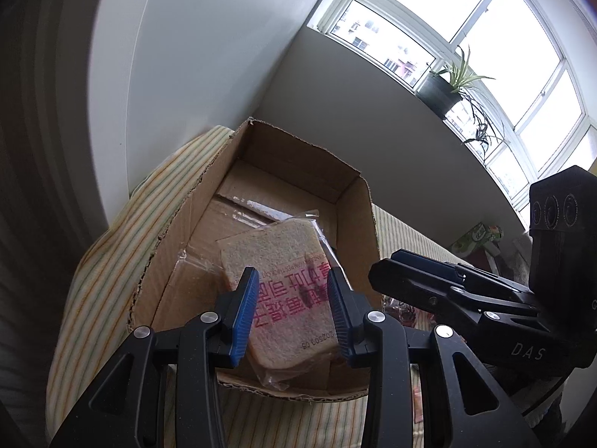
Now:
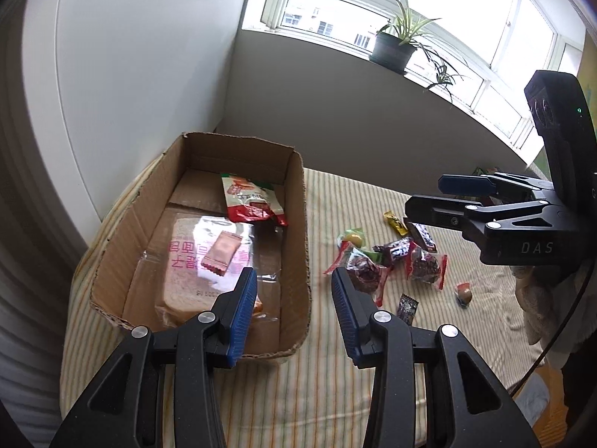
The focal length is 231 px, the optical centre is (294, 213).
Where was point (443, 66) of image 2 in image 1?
[485, 124]
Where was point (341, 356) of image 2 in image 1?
hidden
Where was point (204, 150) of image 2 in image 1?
[265, 145]
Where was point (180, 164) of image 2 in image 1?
[235, 153]
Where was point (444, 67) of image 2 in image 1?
[485, 126]
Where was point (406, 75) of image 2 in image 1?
[444, 120]
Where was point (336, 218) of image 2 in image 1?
hidden
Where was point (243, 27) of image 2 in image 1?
[308, 24]
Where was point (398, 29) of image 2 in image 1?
[452, 77]
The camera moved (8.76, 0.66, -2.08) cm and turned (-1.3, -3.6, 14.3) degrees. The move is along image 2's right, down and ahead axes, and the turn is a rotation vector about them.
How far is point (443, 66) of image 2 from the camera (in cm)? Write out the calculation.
Same point in image 1: (485, 124)
Lens distortion: too large to triangulate
Depth ≈ 45.9 cm
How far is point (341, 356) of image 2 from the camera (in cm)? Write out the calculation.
Same point in image 1: hidden, so can't triangulate
Depth ≈ 19.1 cm
